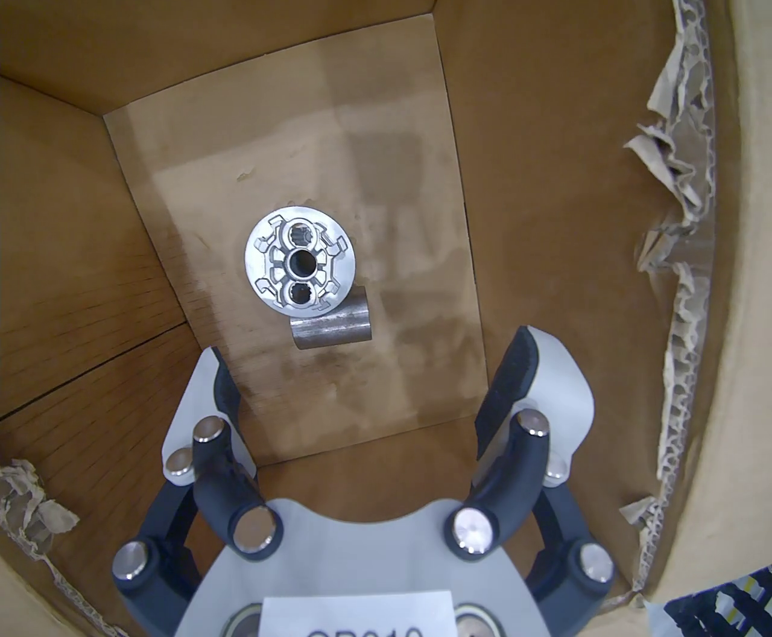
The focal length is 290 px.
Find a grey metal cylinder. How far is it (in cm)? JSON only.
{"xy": [347, 324], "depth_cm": 18.2}
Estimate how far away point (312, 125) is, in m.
0.176
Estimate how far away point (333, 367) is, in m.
0.228
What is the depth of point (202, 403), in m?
0.090
